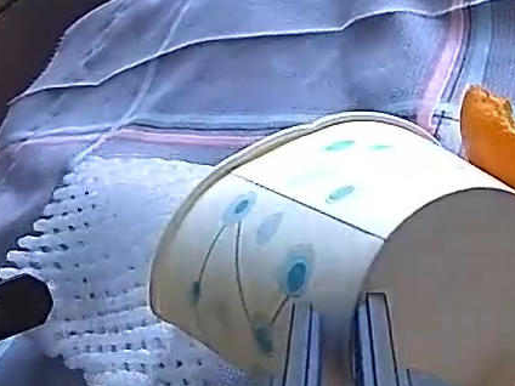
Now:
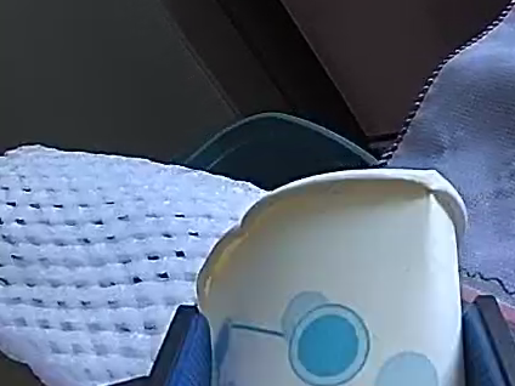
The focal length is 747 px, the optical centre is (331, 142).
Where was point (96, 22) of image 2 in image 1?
out of view
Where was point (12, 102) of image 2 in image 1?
out of view
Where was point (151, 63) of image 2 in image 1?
out of view
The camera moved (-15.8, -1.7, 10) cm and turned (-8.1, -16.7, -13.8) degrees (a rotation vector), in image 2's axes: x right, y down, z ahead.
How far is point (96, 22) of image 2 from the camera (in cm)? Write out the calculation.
Same point in image 1: out of view, so can't triangulate
Depth ≈ 69.9 cm
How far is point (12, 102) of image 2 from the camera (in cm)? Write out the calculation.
Same point in image 1: out of view, so can't triangulate
Depth ≈ 84.5 cm
